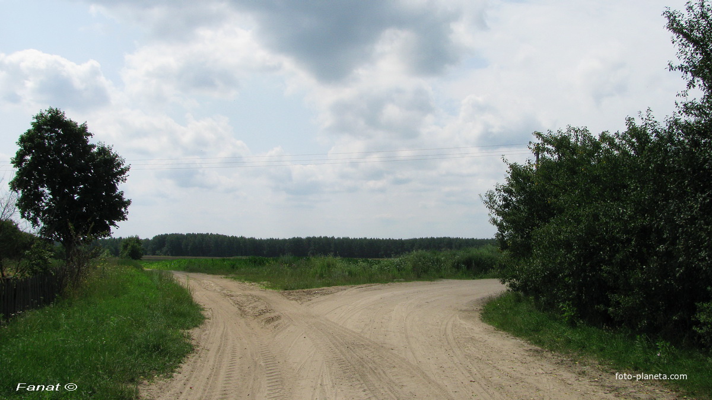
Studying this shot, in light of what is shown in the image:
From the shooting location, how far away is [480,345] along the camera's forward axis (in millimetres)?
9203

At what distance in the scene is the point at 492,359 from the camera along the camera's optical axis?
793 centimetres

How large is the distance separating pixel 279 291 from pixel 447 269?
1681 centimetres

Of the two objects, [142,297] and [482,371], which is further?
[142,297]

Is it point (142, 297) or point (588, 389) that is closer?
point (588, 389)

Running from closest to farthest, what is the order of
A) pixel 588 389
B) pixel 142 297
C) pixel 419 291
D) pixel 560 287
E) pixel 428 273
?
pixel 588 389 < pixel 560 287 < pixel 142 297 < pixel 419 291 < pixel 428 273

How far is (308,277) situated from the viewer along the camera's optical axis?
24844mm

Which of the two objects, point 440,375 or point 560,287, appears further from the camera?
point 560,287

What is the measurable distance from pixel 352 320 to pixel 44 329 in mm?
7263

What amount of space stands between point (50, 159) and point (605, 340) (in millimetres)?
26621

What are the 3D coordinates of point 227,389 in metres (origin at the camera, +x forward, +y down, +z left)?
(6.34, 2.83, 1.92)

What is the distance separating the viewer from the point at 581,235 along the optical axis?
965cm

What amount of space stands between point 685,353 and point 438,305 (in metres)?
9.14

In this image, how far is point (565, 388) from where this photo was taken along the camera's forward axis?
6.25 metres

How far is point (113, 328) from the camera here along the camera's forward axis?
8875mm

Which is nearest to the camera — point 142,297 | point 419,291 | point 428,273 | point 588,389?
point 588,389

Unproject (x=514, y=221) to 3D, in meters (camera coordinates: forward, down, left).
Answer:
(14.33, 0.73, -5.36)

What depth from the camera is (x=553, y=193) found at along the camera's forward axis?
12594 millimetres

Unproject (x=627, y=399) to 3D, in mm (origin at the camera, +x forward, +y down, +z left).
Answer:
(5789, 2726, -3707)

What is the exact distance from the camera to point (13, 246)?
1295 centimetres

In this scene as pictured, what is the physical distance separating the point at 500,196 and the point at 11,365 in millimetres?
14350

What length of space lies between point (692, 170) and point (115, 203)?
2722 cm

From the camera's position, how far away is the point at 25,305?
10375mm
